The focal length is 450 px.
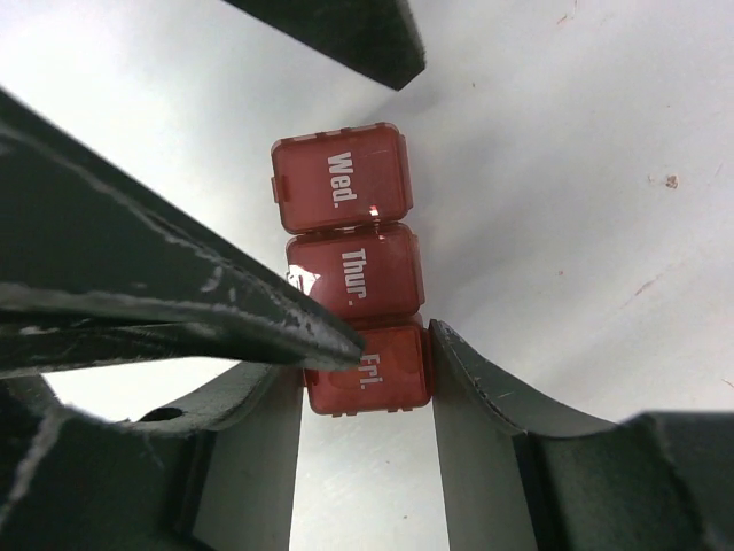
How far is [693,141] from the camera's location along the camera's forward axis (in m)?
0.149

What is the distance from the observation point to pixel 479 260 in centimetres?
16.3

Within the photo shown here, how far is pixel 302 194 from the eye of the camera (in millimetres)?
136

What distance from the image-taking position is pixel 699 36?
14.5 centimetres

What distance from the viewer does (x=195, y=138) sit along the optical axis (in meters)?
0.173

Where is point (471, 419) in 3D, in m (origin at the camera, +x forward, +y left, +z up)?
(0.085, -0.019, -0.027)

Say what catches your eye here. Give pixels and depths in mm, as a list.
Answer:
- dark red pill box [350,270]: 139 mm

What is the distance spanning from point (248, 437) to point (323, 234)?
0.078m

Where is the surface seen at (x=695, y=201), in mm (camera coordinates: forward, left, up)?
(151, -110, 26)

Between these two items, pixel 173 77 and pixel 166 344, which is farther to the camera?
pixel 173 77

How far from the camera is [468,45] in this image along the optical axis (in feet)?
0.508

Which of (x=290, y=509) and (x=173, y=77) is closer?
(x=290, y=509)

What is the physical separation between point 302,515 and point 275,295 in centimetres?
15.3

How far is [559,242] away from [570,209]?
12 millimetres

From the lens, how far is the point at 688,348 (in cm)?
15.7

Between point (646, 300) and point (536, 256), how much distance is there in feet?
0.135

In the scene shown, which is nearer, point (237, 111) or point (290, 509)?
point (290, 509)

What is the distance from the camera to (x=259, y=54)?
6.51 inches
